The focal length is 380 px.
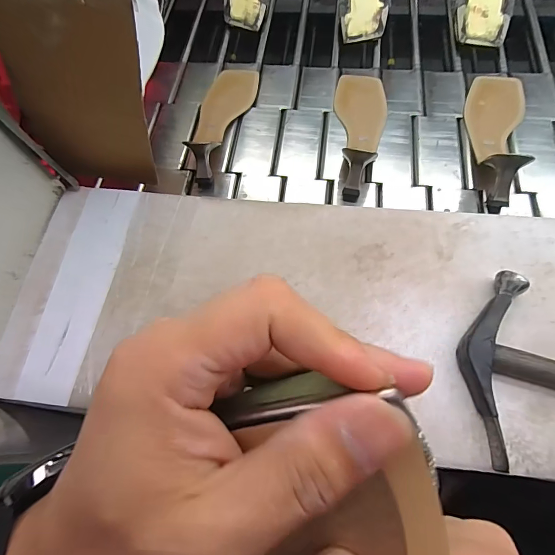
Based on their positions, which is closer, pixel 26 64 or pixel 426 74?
pixel 26 64

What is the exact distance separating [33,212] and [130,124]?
143 mm

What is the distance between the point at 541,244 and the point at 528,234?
0.050 feet

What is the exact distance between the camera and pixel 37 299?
39.7cm

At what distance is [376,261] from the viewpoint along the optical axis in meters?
0.400

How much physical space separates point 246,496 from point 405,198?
1.507ft

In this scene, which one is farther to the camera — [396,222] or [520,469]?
[396,222]

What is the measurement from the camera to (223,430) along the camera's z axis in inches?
4.54

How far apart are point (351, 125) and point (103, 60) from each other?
0.333 m

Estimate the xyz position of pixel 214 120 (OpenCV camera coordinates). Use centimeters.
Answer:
(-9.1, -22.8, 53.0)

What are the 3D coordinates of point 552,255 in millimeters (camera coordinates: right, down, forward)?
(280, -24, 393)

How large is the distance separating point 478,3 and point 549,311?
19.56 inches

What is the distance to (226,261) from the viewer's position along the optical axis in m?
0.394

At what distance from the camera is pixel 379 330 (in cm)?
37.3

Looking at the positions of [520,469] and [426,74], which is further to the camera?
[426,74]

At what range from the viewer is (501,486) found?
1.771 feet

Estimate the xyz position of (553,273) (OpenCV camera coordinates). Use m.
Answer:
(0.276, -0.005, 0.387)

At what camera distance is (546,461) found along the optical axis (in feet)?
1.071

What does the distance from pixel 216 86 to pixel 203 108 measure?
0.049 m

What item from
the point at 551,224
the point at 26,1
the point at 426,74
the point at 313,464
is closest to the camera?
the point at 313,464

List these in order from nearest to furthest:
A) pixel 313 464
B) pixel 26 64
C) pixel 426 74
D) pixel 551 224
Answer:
pixel 313 464 → pixel 26 64 → pixel 551 224 → pixel 426 74

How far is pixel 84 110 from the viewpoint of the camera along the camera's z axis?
0.376 meters

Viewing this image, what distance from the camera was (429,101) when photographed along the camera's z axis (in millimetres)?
556
